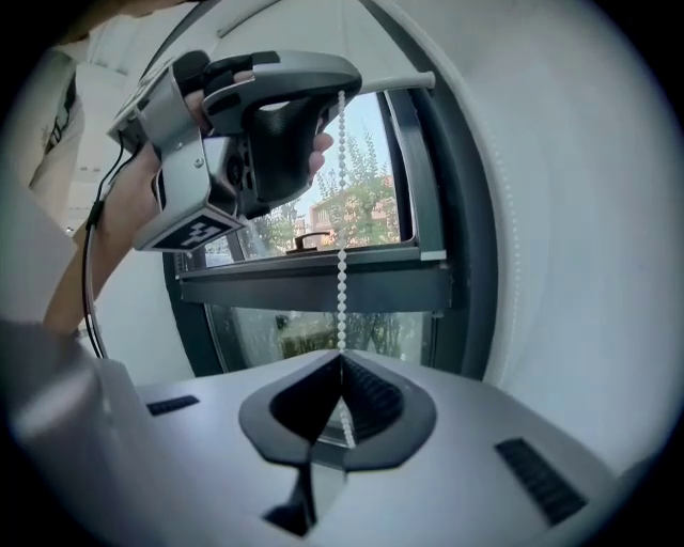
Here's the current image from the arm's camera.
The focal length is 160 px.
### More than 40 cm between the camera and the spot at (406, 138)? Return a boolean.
false

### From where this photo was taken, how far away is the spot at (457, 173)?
about 13.9 cm

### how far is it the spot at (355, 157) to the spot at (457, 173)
about 33.0 cm

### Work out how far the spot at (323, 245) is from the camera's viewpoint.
about 49.6 cm

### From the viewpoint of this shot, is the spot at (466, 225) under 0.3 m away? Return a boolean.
true

